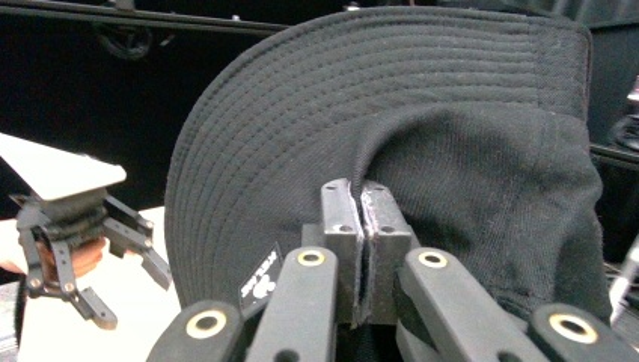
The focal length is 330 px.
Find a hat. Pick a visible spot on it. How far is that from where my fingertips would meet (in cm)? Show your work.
Where the fingertips would meet: at (344, 200), depth: about 11.2 cm
Hat: at (422, 100), depth: about 11.7 cm
Ahead = object depth - fingertip depth = 11.7 - 11.2 = 0.5 cm
Right of the fingertips: about 2.8 cm
Down from the fingertips: about -3.5 cm
Total distance = sqrt(ahead^2 + right^2 + down^2) = sqrt(0.5^2 + 2.8^2 + (-3.5)^2) = 4.5 cm
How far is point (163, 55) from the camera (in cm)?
108.5
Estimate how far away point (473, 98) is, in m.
0.117
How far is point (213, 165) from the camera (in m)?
0.146
